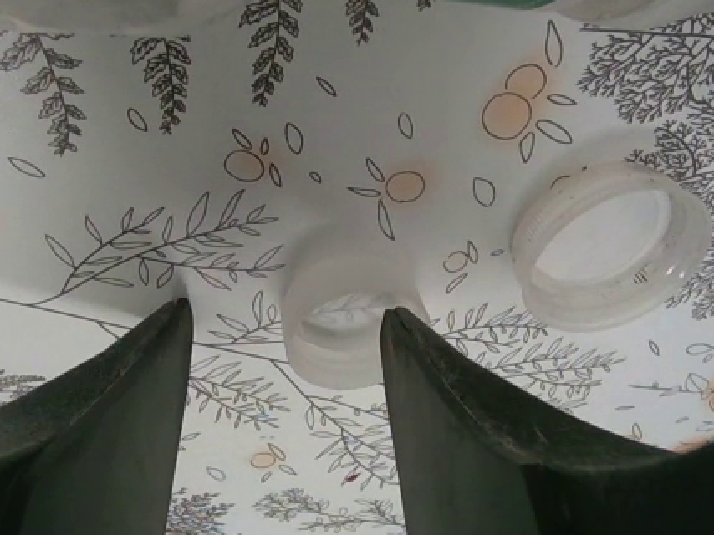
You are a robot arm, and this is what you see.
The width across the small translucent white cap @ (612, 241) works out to 4 cm.
